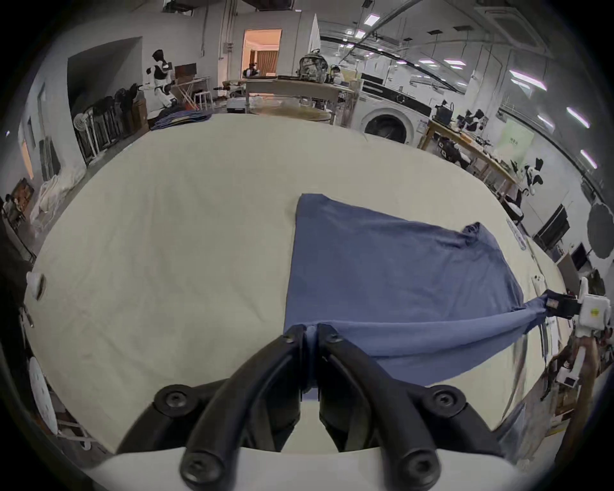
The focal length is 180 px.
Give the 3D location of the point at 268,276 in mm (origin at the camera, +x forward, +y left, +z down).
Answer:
(235, 51, 40)

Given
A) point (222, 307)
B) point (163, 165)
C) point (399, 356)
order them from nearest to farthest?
point (399, 356) < point (222, 307) < point (163, 165)

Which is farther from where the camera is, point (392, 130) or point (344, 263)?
point (392, 130)

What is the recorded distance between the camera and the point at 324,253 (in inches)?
10.73

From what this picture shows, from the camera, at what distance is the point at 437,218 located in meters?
0.395

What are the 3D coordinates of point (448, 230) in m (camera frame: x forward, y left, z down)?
(0.360, -0.348, -0.037)

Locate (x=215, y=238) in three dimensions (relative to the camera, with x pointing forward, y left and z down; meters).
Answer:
(0.255, 0.140, -0.012)

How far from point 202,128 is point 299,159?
46.0cm

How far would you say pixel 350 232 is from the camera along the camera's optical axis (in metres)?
0.308

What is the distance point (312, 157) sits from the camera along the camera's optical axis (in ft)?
1.519

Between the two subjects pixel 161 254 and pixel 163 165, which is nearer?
pixel 161 254

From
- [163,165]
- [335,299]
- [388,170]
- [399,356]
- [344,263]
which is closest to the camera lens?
[399,356]

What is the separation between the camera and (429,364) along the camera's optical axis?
156 mm

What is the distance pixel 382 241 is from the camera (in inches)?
12.14

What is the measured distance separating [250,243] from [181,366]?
19.3 centimetres

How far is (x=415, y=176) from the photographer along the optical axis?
1.743ft

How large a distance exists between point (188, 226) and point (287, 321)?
218 mm

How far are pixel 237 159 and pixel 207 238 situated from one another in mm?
251

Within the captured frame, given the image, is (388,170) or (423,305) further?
(388,170)

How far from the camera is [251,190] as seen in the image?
0.334m

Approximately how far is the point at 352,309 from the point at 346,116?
5.037ft

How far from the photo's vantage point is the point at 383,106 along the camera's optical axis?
3.238 feet

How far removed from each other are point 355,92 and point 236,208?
1345 mm
